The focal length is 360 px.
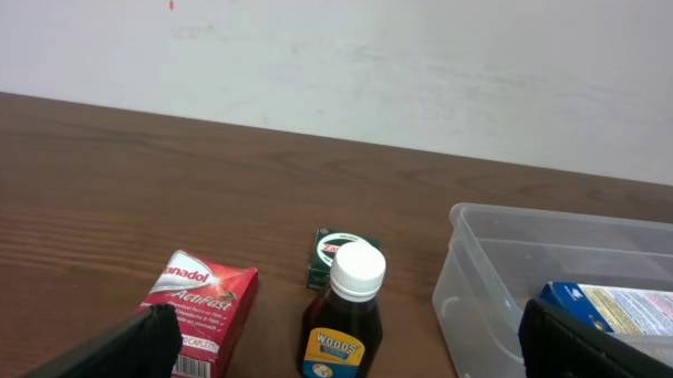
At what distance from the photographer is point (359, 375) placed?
0.763ft

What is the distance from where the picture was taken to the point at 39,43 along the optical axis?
0.513 m

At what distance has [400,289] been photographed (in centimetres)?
34.2

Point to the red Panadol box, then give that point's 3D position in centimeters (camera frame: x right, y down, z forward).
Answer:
(200, 317), at (-9.0, 8.6, 23.8)

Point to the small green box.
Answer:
[323,261]

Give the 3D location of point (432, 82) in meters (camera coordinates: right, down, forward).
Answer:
(0.147, -0.163, 0.549)

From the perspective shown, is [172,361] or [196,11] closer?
[172,361]

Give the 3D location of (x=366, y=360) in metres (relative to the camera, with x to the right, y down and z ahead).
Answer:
(0.019, 0.109, 0.225)

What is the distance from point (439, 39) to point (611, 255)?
355 millimetres

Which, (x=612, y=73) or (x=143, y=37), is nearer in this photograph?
(x=143, y=37)

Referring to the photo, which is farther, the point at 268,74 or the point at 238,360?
the point at 268,74

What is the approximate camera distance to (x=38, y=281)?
0.935 feet

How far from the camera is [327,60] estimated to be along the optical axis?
0.529 meters

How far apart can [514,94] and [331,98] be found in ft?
0.944

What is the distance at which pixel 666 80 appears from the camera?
1.814ft

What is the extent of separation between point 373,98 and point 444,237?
250 mm

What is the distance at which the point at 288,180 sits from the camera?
0.476 meters

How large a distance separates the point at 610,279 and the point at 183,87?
0.589 m

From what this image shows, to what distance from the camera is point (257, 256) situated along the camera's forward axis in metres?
0.348
